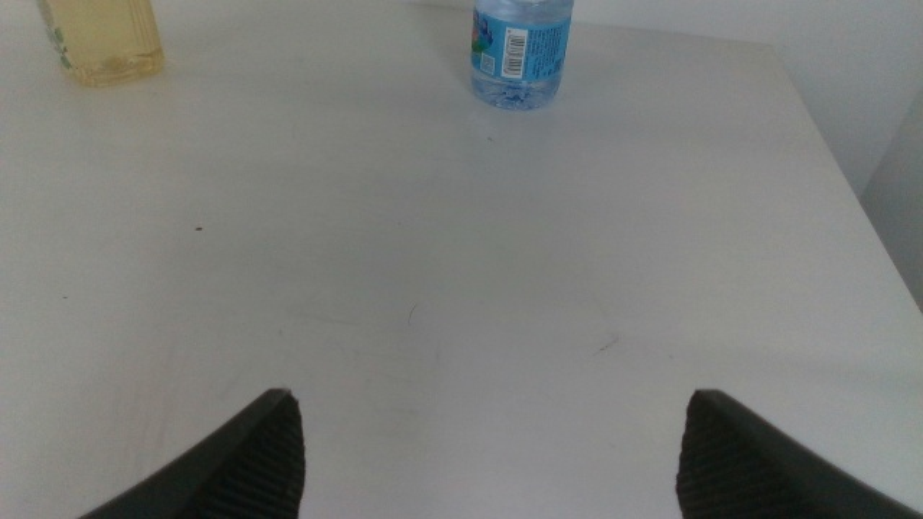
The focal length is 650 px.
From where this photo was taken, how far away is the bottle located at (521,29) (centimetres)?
43.4 cm
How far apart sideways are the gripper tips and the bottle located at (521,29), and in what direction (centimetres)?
right: 3.1 cm
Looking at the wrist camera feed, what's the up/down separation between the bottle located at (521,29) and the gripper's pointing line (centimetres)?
up: 6.4 cm
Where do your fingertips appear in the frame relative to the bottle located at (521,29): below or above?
below
